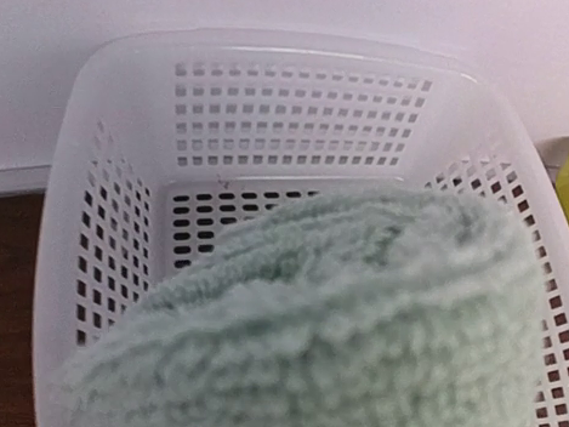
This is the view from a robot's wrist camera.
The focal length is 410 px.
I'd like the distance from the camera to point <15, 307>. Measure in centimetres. The camera is 22.4 centimetres from point <15, 307>.
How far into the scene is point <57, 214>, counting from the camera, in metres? I'd estimate 0.150 metres.
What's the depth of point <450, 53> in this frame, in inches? It's about 9.9 inches away.
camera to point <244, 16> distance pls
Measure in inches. Maybe 8.4 inches.
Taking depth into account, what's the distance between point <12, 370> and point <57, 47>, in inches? ~7.7 inches
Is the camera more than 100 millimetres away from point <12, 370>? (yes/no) yes
